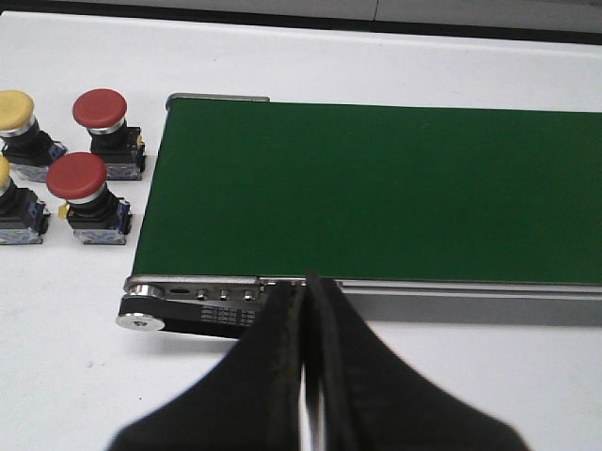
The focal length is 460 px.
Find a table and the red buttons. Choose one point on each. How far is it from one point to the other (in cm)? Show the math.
Table: at (76, 377), depth ≈ 31.0 cm
Red buttons: at (78, 175), depth ≈ 30.8 cm
Difference across the image ≈ 13.5 cm
Depth difference = 31.0 - 30.8 = 0.2 cm
Total distance = sqrt(difference across the image^2 + depth difference^2) = sqrt(13.5^2 + 0.2^2) = 13.5 cm
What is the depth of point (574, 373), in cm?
32.8
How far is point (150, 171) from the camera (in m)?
0.404
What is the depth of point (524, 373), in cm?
32.7
